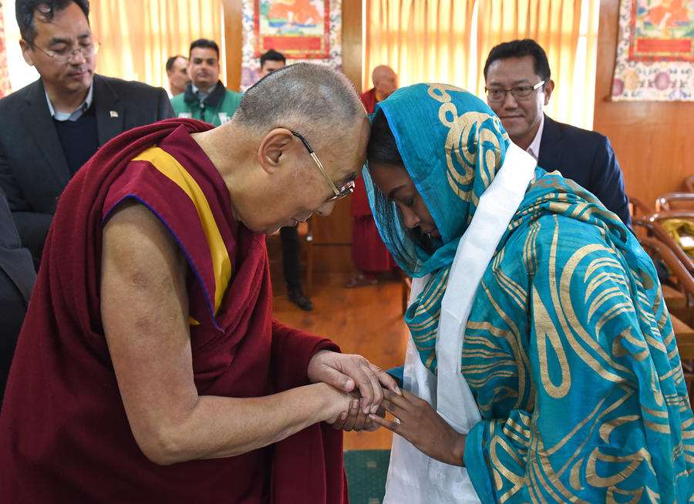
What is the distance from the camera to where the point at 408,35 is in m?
5.19

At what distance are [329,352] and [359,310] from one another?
3.15 metres

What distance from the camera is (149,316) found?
0.84m

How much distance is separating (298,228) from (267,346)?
3542 mm

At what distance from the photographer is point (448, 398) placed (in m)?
1.19

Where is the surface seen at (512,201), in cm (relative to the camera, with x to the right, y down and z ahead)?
(32, -10, 109)

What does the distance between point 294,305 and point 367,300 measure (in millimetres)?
605

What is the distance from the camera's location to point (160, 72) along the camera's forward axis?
532 cm

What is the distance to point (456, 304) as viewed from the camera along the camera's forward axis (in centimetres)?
111

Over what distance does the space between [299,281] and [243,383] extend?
358 cm

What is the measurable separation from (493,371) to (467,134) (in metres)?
0.47

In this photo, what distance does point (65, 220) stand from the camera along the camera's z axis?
2.97 ft

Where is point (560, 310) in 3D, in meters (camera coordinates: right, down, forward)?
(0.36, 0.10, 0.95)

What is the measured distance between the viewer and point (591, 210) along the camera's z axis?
104cm

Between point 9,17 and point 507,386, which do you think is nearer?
point 507,386

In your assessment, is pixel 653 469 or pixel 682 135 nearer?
pixel 653 469

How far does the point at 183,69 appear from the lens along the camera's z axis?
488cm

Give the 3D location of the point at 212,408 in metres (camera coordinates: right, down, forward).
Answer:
(-0.22, 0.26, 0.95)

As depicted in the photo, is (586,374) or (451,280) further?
(451,280)

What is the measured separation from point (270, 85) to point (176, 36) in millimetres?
4753

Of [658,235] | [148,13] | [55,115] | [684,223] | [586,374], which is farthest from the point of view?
[148,13]

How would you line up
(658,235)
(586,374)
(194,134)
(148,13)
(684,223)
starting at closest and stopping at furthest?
(586,374) → (194,134) → (658,235) → (684,223) → (148,13)

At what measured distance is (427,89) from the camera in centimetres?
117
